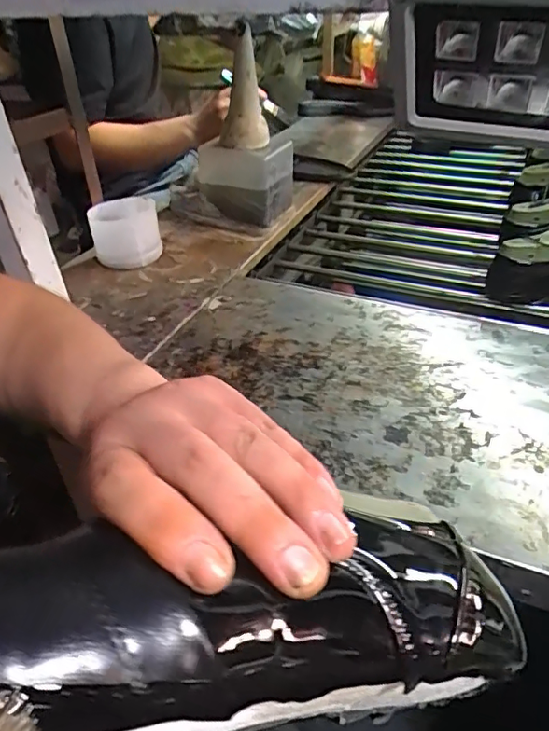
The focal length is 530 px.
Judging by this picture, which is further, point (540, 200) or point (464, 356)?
point (540, 200)

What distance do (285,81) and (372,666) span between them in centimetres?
251.3

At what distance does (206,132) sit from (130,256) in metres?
0.476

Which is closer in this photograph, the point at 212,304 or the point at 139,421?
the point at 139,421

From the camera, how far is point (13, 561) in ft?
0.488

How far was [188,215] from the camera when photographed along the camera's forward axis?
85.8cm

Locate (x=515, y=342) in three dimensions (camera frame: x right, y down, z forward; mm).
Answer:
(251, -24, 547)

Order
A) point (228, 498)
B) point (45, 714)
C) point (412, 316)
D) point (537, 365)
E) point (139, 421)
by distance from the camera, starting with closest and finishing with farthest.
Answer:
point (45, 714)
point (228, 498)
point (139, 421)
point (537, 365)
point (412, 316)

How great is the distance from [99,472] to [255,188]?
67.7cm

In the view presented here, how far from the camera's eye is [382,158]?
1237 mm

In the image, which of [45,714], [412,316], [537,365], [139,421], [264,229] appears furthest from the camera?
[264,229]

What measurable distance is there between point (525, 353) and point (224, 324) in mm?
323

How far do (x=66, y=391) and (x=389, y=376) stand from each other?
0.315 meters

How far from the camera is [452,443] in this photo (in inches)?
17.23

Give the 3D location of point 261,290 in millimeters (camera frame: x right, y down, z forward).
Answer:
(-16, -95, 662)

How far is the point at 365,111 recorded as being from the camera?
4.843 feet

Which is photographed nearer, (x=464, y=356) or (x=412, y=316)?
(x=464, y=356)

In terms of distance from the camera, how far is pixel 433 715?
2.646 feet

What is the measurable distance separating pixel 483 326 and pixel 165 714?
51.9cm

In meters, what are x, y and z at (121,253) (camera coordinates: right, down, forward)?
(-0.207, -0.153, 0.714)

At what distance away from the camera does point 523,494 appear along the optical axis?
0.394m

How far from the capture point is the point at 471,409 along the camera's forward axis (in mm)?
468

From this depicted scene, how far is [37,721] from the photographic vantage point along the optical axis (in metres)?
0.121
